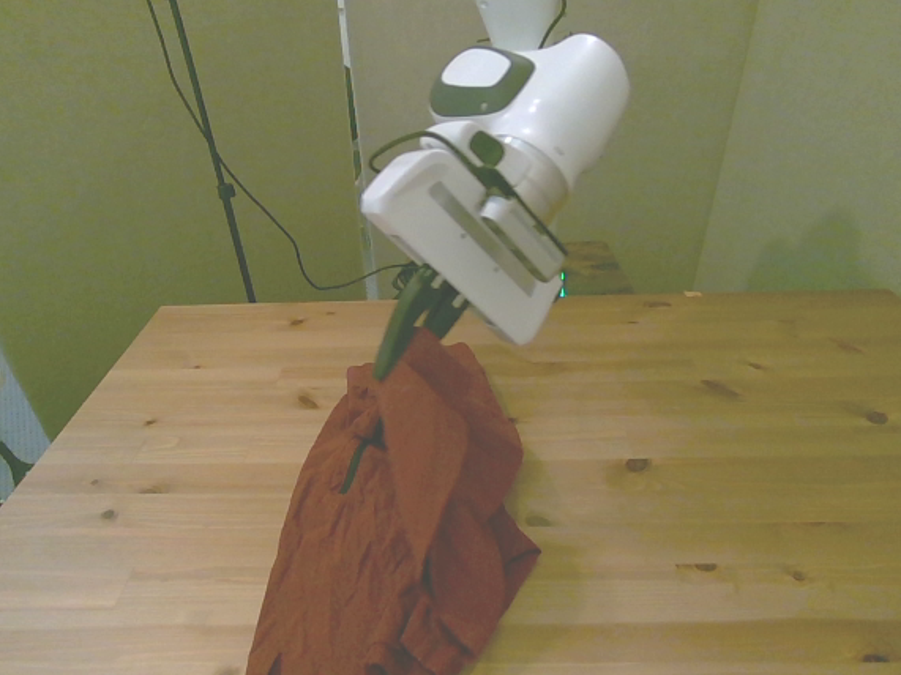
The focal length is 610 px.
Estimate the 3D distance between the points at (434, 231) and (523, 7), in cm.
34.4
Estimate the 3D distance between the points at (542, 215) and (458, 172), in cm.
8.2
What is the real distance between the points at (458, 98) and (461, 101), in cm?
0.4
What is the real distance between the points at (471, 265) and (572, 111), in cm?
14.9
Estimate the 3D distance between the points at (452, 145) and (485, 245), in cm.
8.9
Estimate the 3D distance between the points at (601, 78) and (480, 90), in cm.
10.1
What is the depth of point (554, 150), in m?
0.497
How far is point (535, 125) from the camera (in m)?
0.499
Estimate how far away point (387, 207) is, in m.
0.460
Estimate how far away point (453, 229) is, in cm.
49.3
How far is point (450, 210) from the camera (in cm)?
49.0
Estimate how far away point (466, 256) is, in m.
0.504
